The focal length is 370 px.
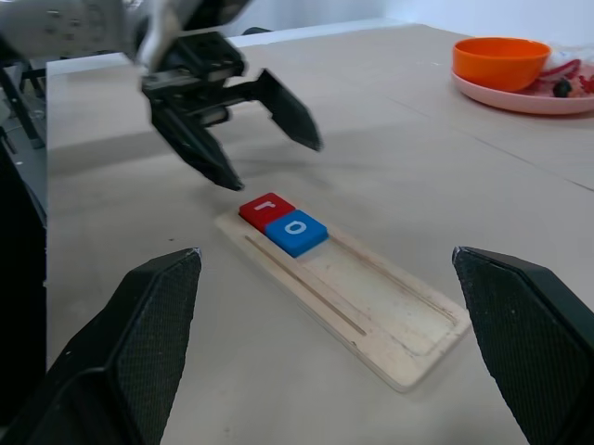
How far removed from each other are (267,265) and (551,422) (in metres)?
0.170

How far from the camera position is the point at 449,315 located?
0.614 feet

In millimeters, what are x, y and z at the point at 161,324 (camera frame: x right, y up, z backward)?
(-26, -20, -72)

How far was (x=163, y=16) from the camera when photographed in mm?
230

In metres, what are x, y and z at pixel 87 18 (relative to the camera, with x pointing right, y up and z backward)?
(-0.143, 0.143, -0.253)

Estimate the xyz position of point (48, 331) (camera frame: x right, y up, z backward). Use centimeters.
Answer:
(-13.4, -6.0, -19.9)

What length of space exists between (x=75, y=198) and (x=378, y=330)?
263 mm

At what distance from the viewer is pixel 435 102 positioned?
0.444 m

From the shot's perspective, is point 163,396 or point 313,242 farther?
point 313,242

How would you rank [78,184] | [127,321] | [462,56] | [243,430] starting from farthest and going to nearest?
[462,56] > [78,184] > [243,430] > [127,321]

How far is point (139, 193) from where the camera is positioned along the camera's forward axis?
30.1 centimetres

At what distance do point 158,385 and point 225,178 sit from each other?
7.37 inches

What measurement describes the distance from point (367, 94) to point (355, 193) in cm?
24.2

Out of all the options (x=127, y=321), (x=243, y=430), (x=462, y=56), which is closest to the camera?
(x=127, y=321)

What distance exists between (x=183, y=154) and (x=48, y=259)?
115 mm

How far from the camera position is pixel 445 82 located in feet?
1.645

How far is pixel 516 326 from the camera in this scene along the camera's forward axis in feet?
0.242

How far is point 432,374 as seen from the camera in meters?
0.163

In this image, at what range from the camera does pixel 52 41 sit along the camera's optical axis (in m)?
0.258

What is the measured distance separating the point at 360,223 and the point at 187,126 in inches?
5.26

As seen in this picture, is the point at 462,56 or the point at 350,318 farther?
the point at 462,56

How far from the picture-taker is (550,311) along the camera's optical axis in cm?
6.5

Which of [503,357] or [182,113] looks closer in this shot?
[503,357]
